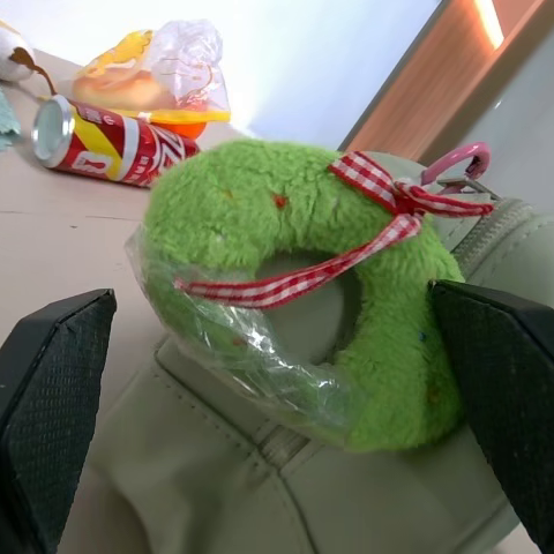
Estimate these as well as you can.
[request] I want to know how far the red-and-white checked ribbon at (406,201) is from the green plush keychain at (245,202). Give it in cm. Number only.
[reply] 3.4
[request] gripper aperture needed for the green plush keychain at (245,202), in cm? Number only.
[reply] 6.4
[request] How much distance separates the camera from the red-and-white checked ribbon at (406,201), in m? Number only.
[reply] 0.095
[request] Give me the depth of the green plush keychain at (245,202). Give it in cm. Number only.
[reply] 9.7
